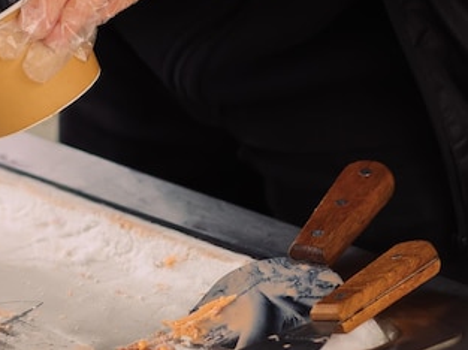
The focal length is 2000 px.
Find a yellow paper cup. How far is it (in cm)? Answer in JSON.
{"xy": [5, 81], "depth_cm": 125.9}
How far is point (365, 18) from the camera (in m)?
1.458
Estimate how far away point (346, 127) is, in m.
1.455
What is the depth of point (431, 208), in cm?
142.3
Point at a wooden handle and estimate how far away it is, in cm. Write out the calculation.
Position in the image: (379, 284)
Opposite edges: (319, 320), (434, 250)
Span in the image = √((434 − 319)² + (320 − 250)²) = 135 px
Physical span ≈ 8.3 cm
Depth = focal length × physical span / span in the image = 2000 × 8.3 / 135 = 123.0 cm
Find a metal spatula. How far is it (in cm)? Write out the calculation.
Position in the image: (302, 263)
Opposite edges: (216, 344), (389, 171)
Span in the image = √((389 − 216)² + (344 − 171)²) = 245 px
Physical span ≈ 15.4 cm
Depth = focal length × physical span / span in the image = 2000 × 15.4 / 245 = 125.7 cm
